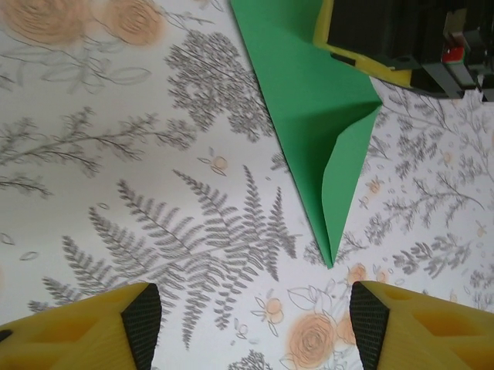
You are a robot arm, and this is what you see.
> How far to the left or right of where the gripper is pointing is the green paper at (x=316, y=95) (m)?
0.045 m right
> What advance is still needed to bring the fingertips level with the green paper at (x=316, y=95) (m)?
~0.148 m
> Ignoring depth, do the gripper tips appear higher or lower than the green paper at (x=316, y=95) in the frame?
Lower
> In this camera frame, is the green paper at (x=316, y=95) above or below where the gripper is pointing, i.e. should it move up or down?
Up
